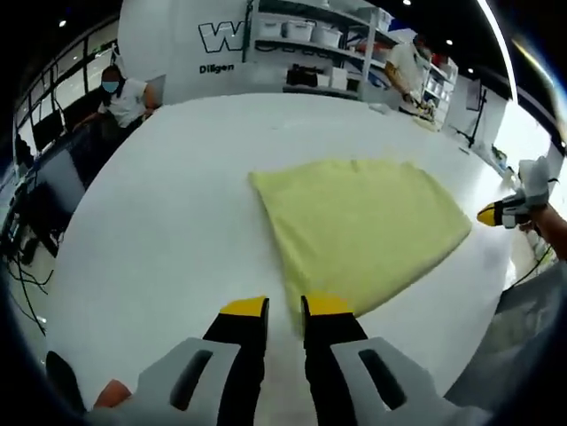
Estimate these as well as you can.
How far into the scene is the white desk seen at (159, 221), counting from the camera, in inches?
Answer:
about 7.6in
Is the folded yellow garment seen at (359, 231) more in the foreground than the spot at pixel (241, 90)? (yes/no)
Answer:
yes
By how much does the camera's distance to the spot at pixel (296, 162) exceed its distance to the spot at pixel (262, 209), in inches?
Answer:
about 3.5in
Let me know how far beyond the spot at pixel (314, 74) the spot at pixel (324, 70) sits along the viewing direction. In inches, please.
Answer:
about 11.3in
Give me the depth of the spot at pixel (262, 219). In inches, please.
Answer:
about 8.3in
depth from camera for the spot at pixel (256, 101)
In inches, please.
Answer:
about 26.7in
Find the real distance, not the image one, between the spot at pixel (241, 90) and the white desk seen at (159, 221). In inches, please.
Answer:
about 66.4in
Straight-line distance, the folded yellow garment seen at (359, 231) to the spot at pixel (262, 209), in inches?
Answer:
about 4.5in
